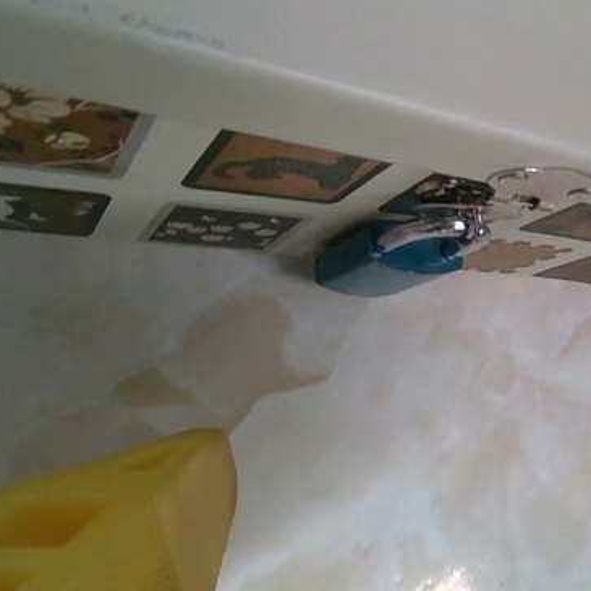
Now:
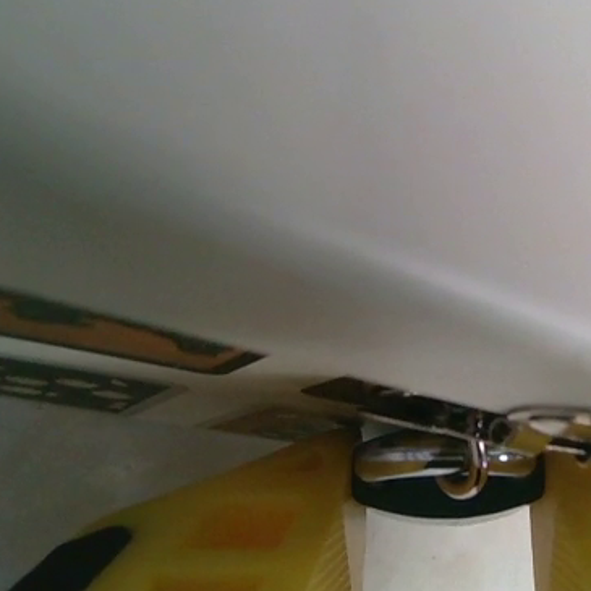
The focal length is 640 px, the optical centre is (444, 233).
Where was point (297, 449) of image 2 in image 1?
on the gripper
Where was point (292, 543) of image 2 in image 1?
on the gripper
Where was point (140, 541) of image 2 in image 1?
on the gripper
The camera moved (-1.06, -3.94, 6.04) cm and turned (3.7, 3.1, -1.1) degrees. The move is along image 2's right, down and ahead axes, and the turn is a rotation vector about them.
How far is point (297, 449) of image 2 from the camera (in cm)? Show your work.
Match in image 1: it moves with the camera, so can't triangulate
Estimated depth ≈ 8.2 cm
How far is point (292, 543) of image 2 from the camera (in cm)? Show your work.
Match in image 1: it moves with the camera, so can't triangulate
Estimated depth ≈ 6.2 cm
